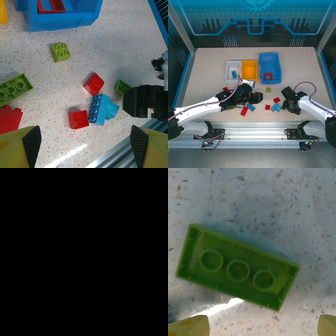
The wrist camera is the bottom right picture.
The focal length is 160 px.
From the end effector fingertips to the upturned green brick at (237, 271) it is 1.3 inches.
